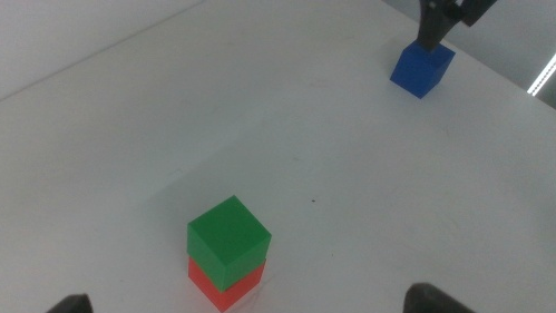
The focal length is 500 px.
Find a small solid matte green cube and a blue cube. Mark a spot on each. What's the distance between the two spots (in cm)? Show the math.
Small solid matte green cube: at (227, 235), depth ≈ 39.2 cm
Blue cube: at (420, 68), depth ≈ 64.2 cm
Offset in the image plane ≈ 30.8 cm
Depth offset = 64.2 − 39.2 = 25.0 cm
Straight-line distance = √(offset in the image plane² + depth offset²) = √(30.8² + 25.0²) = 39.7 cm
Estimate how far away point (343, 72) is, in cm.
69.3
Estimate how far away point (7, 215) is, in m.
0.536
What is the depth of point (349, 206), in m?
0.562
